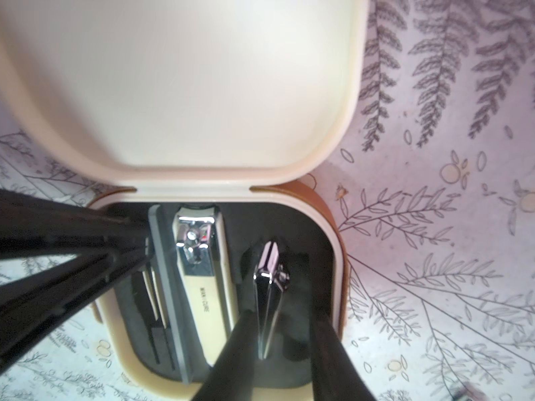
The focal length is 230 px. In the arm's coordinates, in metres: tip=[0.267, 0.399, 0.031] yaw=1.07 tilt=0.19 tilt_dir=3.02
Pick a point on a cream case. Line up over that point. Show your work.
Cream case: pixel (180, 87)
Going straight down, the gripper lands at: (284, 313)
Offset right in the picture ≈ -0.031 m
Offset up in the picture ≈ 0.087 m
Picture right, in the arm's axes = (cos(yaw), sin(yaw)) = (cos(1.07), sin(1.07)) = (0.480, 0.877)
Picture up, in the arm's axes = (-sin(yaw), cos(yaw)) = (-0.877, 0.480)
Move = offset right × picture right + offset up × picture up = -0.031 × (0.480, 0.877) + 0.087 × (-0.877, 0.480) = (-0.091, 0.015) m
Target = tip + move = (0.267, 0.399) + (-0.091, 0.015) = (0.176, 0.414) m
Length of the move = √((-0.091)² + 0.015²) = 0.092 m
Lined up already (within 0.02 m)? 0.092 ≥ 0.02, so no
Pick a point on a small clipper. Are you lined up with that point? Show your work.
Small clipper: pixel (267, 277)
Going straight down, the gripper lands at: (284, 313)
Offset right in the picture ≈ -0.005 m
Offset up in the picture ≈ 0.024 m
Picture right, in the arm's axes = (cos(yaw), sin(yaw)) = (cos(1.07), sin(1.07)) = (0.480, 0.877)
Picture up, in the arm's axes = (-sin(yaw), cos(yaw)) = (-0.877, 0.480)
Move = offset right × picture right + offset up × picture up = -0.005 × (0.480, 0.877) + 0.024 × (-0.877, 0.480) = (-0.023, 0.007) m
Target = tip + move = (0.267, 0.399) + (-0.023, 0.007) = (0.244, 0.406) m
Length of the move = √((-0.023)² + 0.007²) = 0.024 m
Lined up (within 0.02 m)? 0.024 ≥ 0.02, so no
